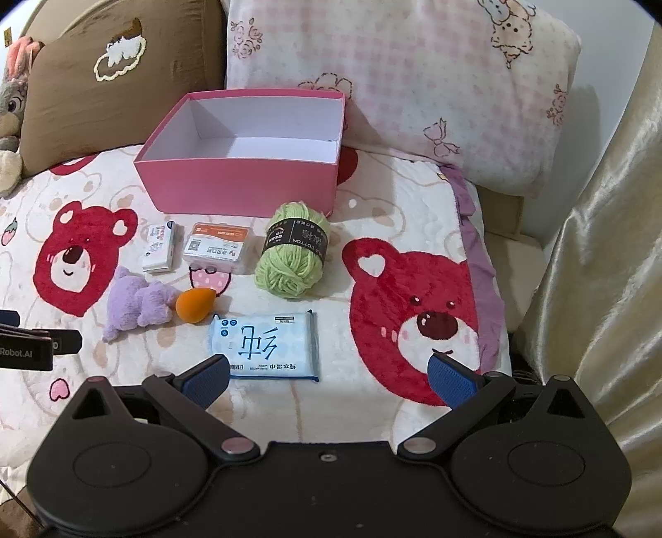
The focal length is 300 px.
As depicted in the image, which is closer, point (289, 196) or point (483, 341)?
point (483, 341)

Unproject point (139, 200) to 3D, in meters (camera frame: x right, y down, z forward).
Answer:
(-0.327, -0.151, 0.450)

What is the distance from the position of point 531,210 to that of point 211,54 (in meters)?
0.861

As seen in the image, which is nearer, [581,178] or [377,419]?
[377,419]

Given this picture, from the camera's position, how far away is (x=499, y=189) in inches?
20.93

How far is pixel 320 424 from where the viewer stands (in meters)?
0.303

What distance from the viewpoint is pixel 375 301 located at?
0.375 meters

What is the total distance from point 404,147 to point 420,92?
4.39 inches

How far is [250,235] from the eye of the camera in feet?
1.309

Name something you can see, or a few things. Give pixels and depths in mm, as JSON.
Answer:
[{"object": "empty pink box", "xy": [240, 182], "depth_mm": 374}, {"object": "purple plush", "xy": [135, 302], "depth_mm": 329}, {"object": "brown pillow", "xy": [112, 83], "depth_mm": 394}, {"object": "orange label", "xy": [217, 248], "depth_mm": 375}, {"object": "blue wipes pack", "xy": [265, 346], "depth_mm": 329}, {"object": "small white packet", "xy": [159, 246], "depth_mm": 389}]

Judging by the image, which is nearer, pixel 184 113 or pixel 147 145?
pixel 147 145

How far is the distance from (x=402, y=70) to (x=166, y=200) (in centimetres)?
42.1

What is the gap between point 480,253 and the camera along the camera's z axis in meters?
0.425

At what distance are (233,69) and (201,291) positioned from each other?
1.299 ft

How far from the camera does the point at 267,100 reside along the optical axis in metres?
0.453

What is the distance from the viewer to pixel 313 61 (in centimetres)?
40.4

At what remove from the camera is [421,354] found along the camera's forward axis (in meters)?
0.344

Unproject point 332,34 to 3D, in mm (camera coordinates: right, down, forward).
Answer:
(7, -395, 363)
